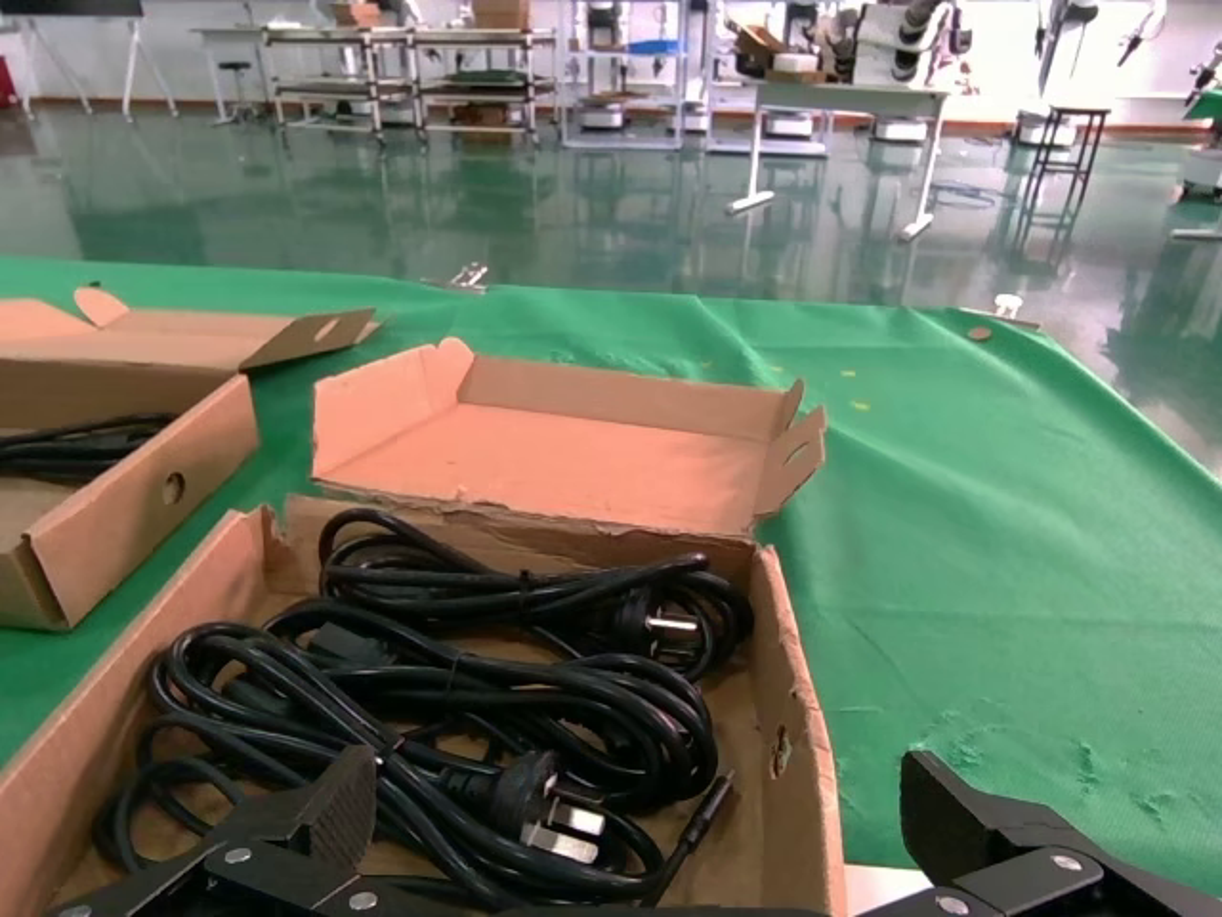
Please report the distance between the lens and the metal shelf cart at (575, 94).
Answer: 4.586 m
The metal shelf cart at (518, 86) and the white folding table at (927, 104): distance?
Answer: 2.643 m
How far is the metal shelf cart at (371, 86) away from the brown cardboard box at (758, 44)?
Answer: 2.818 m
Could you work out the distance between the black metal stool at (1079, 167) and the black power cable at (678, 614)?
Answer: 4.539 m
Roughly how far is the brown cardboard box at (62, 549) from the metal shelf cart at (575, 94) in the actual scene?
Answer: 4.839 m
